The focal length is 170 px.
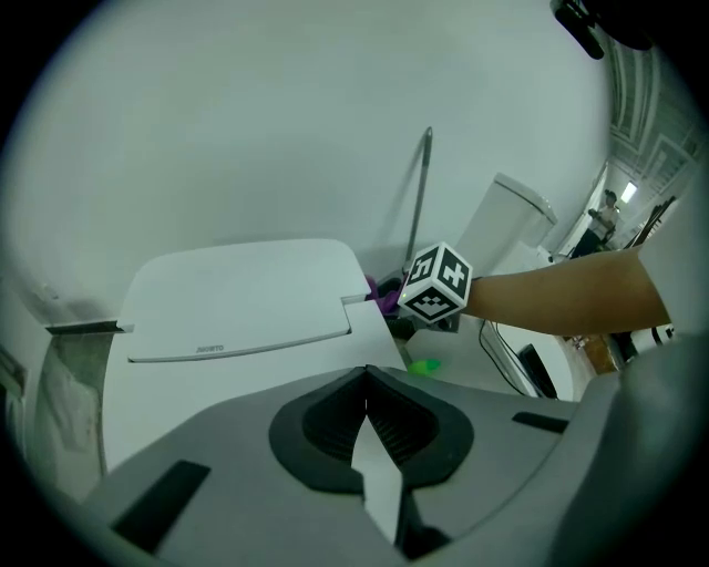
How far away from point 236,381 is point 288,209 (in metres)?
0.44

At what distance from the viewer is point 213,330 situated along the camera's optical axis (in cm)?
16.1

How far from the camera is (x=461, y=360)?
435mm

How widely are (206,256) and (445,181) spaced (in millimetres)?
703

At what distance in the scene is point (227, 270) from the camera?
0.712ft

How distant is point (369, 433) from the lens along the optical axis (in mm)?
145

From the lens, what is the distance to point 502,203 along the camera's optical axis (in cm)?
27.5

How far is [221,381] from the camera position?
13.3 centimetres

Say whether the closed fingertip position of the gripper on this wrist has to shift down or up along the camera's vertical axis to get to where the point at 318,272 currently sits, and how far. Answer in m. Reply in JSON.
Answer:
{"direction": "up", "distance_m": 0.072}

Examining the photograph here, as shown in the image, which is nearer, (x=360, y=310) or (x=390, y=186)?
(x=360, y=310)

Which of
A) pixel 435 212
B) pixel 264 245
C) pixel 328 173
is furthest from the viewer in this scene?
pixel 435 212

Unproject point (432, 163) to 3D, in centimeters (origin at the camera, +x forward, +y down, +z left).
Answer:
(44.4, -38.8, -22.5)

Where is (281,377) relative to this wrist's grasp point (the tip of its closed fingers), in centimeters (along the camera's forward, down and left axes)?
(4.9, 4.7, 9.5)

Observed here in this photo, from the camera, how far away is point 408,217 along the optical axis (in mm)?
589

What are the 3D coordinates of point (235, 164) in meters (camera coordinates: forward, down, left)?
(0.294, -0.289, 0.303)

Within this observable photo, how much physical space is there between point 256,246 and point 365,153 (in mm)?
365

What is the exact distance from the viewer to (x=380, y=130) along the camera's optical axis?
343mm

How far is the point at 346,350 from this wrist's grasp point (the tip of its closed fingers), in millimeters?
94

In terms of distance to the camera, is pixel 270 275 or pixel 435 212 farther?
pixel 435 212

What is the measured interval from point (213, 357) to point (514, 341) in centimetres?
61.0

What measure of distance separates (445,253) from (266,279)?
0.813 feet

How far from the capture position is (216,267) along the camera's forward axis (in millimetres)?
214

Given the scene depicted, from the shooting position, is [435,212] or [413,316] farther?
[435,212]

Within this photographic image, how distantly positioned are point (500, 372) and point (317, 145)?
724mm

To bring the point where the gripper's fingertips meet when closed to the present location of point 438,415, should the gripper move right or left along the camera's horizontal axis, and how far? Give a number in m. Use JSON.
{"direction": "right", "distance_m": 0.022}

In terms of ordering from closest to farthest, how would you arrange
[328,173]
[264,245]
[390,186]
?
[264,245], [328,173], [390,186]

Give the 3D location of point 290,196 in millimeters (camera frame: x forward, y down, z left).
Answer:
(407, -241, 194)
